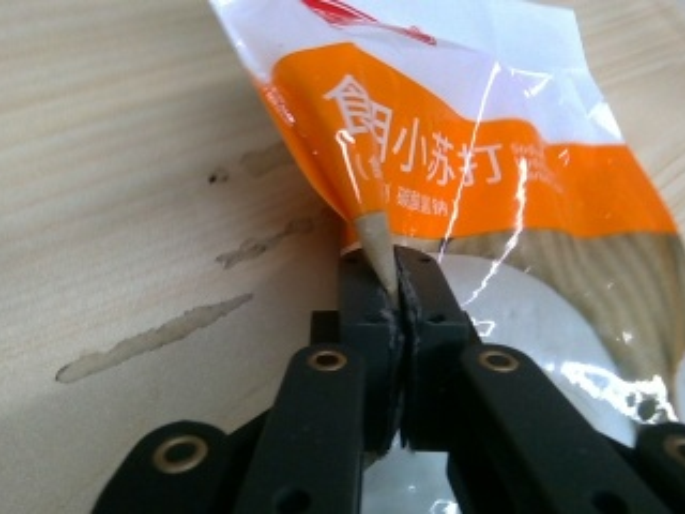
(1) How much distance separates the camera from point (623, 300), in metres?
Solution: 0.15 m.
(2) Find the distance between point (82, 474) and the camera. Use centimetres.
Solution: 10 cm.
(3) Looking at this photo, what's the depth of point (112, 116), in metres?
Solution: 0.14 m.
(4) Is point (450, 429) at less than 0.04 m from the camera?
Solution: No.
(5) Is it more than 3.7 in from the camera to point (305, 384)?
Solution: No.
